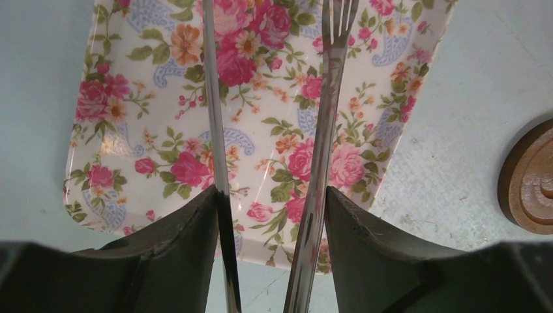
<question>Does pixel (154, 272) appear closer to the camera than pixel (301, 159) in this picture? Yes or no?</question>
<answer>Yes</answer>
<question>How far back from the lens is the flowered tray at (156, 130), in metres?</question>
<answer>0.193</answer>
<question>From the camera, how far is pixel (49, 236), in metres?</question>
<answer>0.204</answer>
<question>how far is it the flowered tray at (156, 130) to pixel (301, 159)
I need it in metres.</question>
<answer>0.106</answer>
